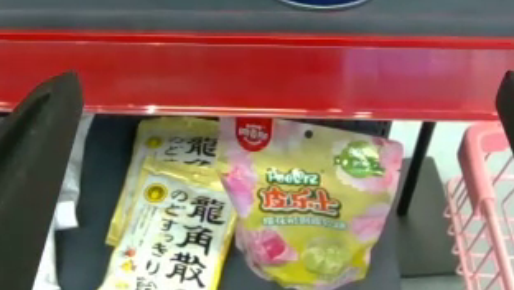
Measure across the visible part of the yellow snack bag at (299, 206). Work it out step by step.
Actual span ≈ 15.7 cm
Endpoints: (228, 193), (385, 223)
Span in the image = √((385 - 228)² + (223 - 193)²) = 160 px
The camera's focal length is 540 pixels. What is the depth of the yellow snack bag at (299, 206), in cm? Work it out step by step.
Distance from the camera = focal length · actual span / span in the image = 540 · 15.7 / 160 = 53.0 cm
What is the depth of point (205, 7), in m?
0.258
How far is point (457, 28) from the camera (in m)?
0.260
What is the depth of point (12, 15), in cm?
25.6
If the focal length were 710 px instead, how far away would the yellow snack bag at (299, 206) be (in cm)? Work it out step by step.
Distance from the camera = focal length · actual span / span in the image = 710 · 15.7 / 160 = 69.7 cm
